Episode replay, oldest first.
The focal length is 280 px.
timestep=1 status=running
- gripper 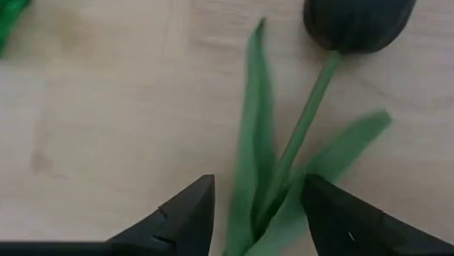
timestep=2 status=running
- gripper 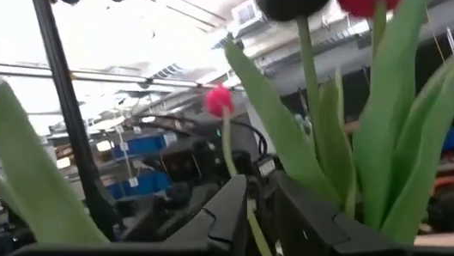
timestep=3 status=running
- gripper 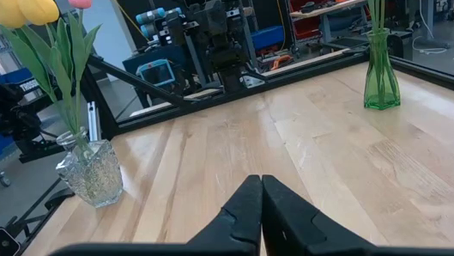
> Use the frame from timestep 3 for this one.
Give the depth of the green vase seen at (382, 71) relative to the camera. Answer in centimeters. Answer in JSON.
{"result_cm": 45.1}
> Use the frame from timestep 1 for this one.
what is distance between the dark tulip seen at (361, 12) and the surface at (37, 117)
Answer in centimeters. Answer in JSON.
{"result_cm": 12.9}
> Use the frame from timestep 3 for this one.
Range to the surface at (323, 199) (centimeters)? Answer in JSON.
{"result_cm": 32.2}
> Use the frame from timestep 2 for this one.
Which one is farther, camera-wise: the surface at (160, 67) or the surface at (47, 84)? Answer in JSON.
{"result": "surface at (160, 67)"}
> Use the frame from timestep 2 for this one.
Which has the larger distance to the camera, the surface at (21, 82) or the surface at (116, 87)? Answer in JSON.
{"result": "surface at (116, 87)"}
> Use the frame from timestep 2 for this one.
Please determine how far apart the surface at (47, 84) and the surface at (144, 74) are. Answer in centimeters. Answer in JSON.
{"result_cm": 142.2}
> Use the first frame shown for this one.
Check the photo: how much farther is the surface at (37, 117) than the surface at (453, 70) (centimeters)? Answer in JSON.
{"result_cm": 2.9}
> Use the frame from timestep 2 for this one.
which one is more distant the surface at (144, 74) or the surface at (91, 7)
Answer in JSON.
{"result": "surface at (144, 74)"}
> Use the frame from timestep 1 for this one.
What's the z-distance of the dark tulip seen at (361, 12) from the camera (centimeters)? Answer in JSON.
{"result_cm": 7.9}
